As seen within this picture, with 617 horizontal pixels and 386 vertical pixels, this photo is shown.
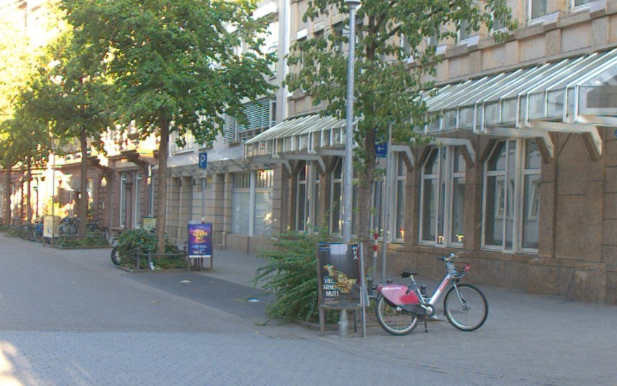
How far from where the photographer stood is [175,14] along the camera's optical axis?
1133 inches

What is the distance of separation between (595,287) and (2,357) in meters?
11.4

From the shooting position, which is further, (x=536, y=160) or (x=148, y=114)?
(x=148, y=114)

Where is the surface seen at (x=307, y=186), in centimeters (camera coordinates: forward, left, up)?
(3252, 6, 18)

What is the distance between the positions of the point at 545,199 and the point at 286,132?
11.6 meters

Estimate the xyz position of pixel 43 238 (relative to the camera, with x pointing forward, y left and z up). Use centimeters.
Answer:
(4773, 1251, -203)

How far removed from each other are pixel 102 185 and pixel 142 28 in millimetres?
31471

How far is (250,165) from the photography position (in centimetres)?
3761

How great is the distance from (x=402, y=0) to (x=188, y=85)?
13011 millimetres

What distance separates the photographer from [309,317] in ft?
50.3

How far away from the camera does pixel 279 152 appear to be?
30.3 meters

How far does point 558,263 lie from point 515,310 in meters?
3.14

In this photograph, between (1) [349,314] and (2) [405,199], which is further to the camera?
(2) [405,199]

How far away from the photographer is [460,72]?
23673 millimetres

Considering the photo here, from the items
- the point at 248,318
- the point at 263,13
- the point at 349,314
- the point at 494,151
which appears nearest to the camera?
the point at 349,314

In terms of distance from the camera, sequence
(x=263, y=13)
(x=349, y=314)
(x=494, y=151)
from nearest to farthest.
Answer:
(x=349, y=314) → (x=494, y=151) → (x=263, y=13)

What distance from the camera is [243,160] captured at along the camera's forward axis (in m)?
38.6

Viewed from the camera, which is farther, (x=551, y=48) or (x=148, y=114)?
(x=148, y=114)

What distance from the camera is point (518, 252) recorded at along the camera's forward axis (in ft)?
69.4

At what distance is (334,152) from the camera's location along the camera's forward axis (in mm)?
27781

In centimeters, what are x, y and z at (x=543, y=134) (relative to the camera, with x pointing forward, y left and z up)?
(1988, -447, 105)

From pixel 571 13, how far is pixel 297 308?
804 centimetres

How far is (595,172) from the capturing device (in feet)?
61.5
